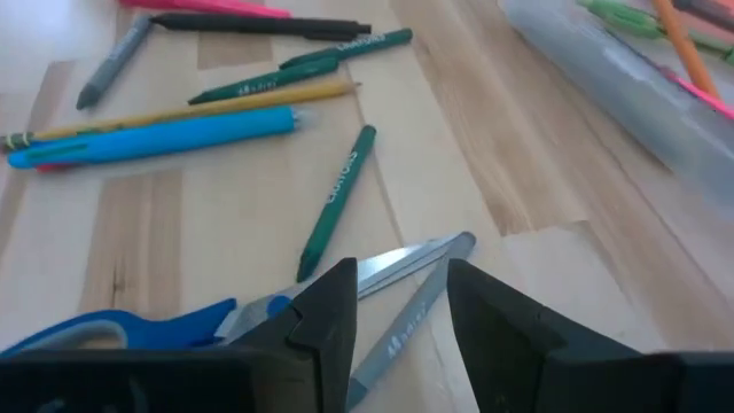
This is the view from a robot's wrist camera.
Prompt: If the photo were rotated 90 degrees clockwise, would the black pen @ (x=317, y=29) appear above or below the blue pen @ (x=189, y=133)?
Response: below

Prompt: If a grasp were aimed at the exact centre of this view, on which side of the blue pen @ (x=189, y=133) would the gripper close, left or right?
Response: right

Prompt: Suppose you tipped the photo onto its side so its top edge faced right. Which of the blue pen @ (x=189, y=133) or the black pen @ (x=317, y=29) would sit nearer the right edge?
Response: the black pen

